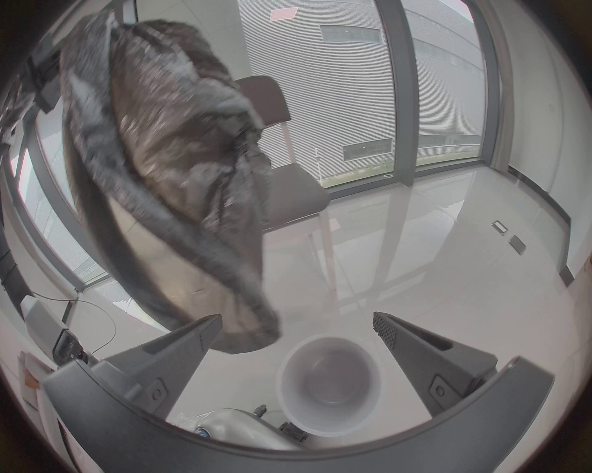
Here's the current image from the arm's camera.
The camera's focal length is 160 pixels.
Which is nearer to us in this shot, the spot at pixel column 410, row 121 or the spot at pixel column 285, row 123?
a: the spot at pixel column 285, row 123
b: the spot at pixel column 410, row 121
a
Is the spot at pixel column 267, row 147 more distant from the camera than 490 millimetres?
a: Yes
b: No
a
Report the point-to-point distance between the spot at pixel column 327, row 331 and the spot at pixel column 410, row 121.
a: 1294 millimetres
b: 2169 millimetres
a
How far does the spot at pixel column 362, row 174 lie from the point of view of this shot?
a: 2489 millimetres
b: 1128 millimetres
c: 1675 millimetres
b
